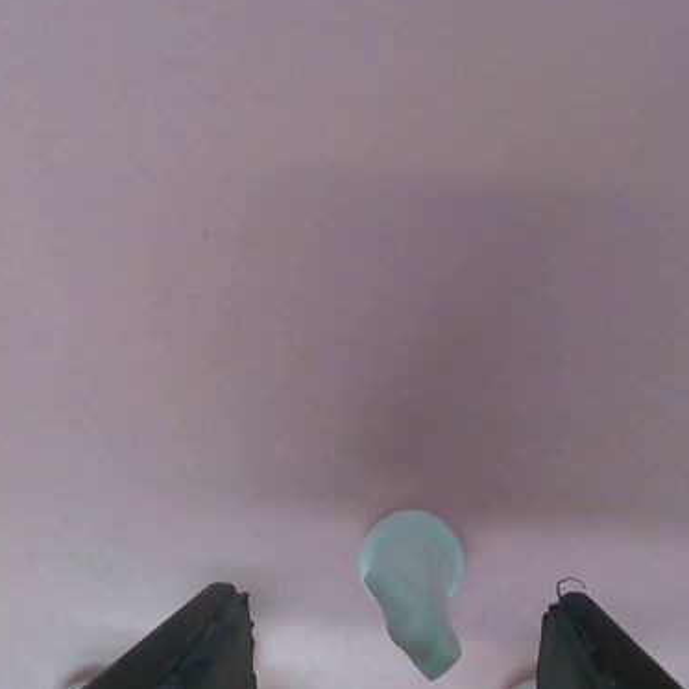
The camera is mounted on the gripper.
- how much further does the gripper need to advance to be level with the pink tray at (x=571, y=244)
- I'd say 49 millimetres.
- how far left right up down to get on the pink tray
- That's 28 millimetres to the right and 39 millimetres up.
